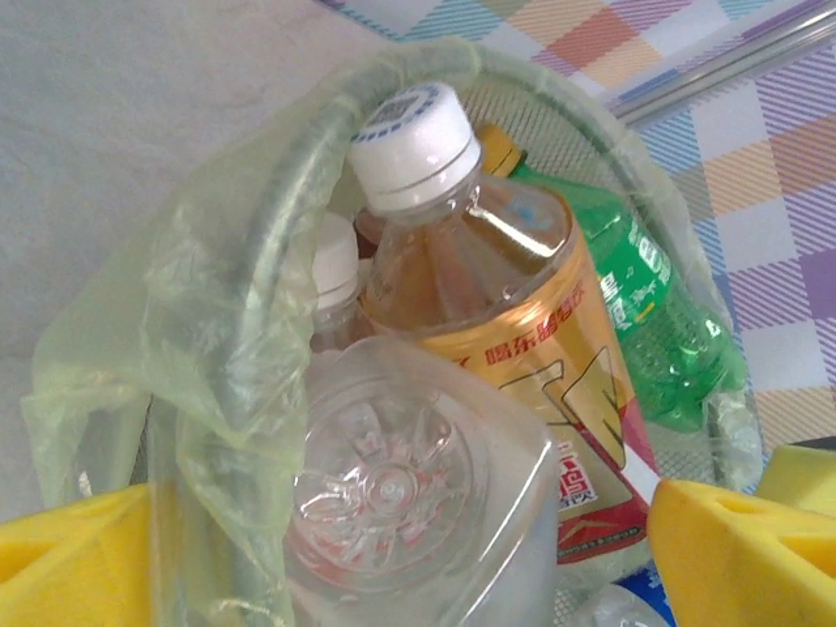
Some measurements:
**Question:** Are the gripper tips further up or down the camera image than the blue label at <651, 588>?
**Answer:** up

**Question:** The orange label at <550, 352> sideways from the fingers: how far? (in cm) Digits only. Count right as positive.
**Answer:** 3.6

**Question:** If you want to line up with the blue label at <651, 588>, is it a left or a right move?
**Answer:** right

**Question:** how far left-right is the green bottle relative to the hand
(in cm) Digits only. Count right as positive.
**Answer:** 11.3

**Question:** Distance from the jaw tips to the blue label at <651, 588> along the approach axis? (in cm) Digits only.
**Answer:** 5.2

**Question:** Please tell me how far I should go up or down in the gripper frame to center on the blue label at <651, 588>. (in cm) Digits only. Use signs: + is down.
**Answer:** 9.4

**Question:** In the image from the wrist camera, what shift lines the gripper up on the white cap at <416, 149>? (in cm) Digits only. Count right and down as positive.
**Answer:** [0.1, -5.5]

